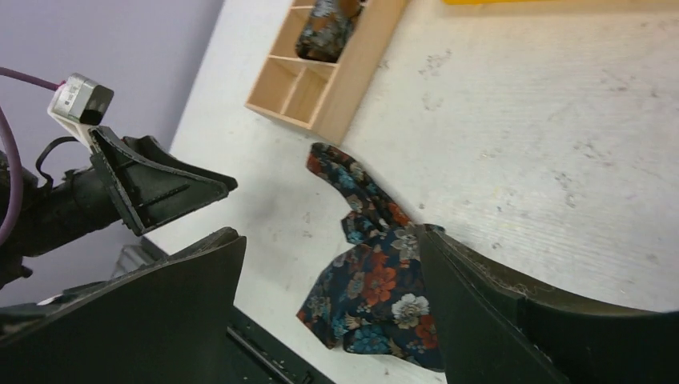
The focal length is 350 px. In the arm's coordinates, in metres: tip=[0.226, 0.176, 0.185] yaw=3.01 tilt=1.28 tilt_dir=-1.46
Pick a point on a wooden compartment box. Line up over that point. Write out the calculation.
Wooden compartment box: at (307, 92)
Spot straight below the gripper: (477, 267)
Offset right in the picture ≈ -0.187 m
Offset up in the picture ≈ 0.243 m
Picture right, in the arm's axes = (cos(yaw), sin(yaw)) = (cos(3.01), sin(3.01)) = (-0.991, 0.131)
Picture up, in the arm's axes = (-sin(yaw), cos(yaw)) = (-0.131, -0.991)
Move = offset right × picture right + offset up × picture up = -0.187 × (-0.991, 0.131) + 0.243 × (-0.131, -0.991) = (0.153, -0.265) m
New position = tip + move = (0.226, 0.176) + (0.153, -0.265) = (0.379, -0.089) m
Length of the move = √(0.153² + (-0.265)²) = 0.306 m
Lined up before the move (within 0.02 m)? 0.306 ≥ 0.02, so no
